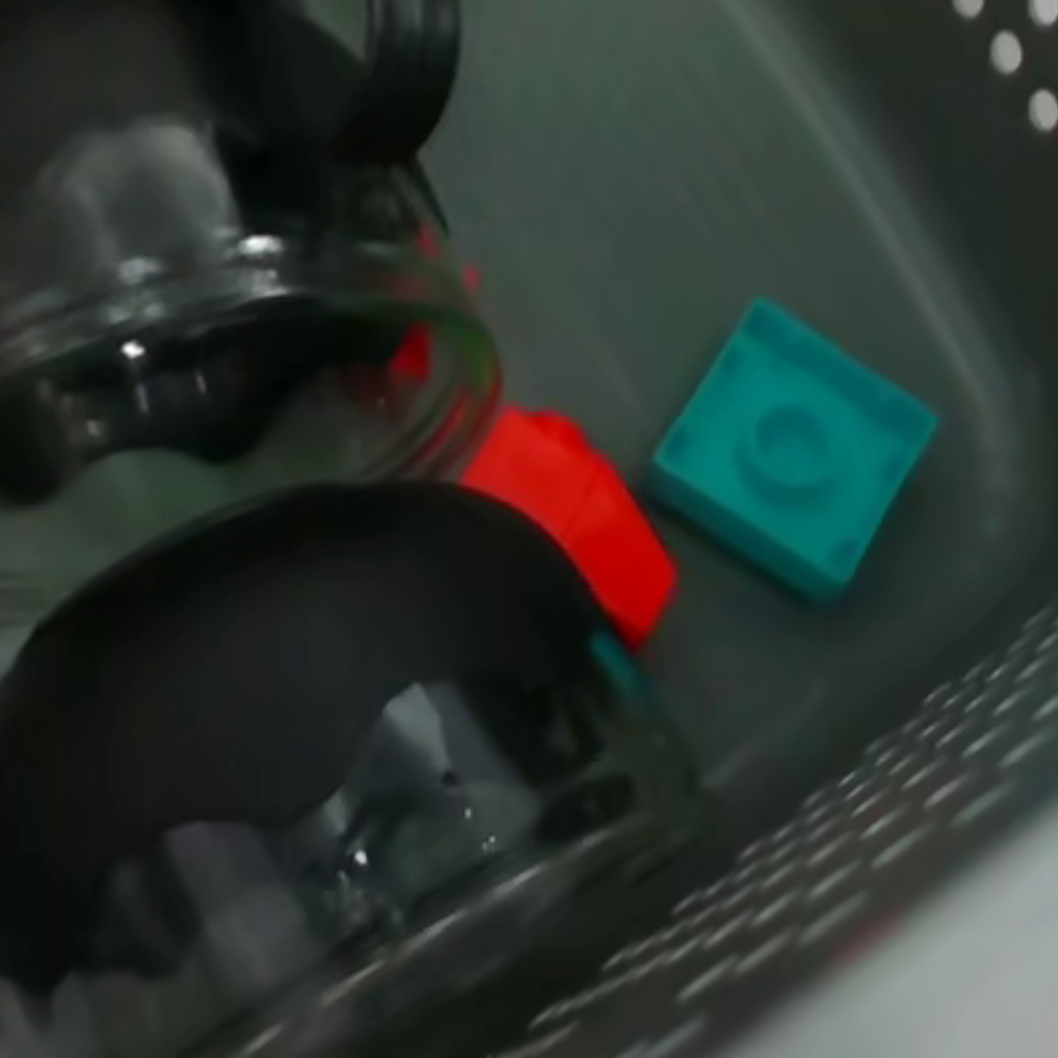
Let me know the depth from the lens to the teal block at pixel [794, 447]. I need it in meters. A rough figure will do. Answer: About 0.23 m
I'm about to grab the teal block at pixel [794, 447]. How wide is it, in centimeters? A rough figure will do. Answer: About 3 cm
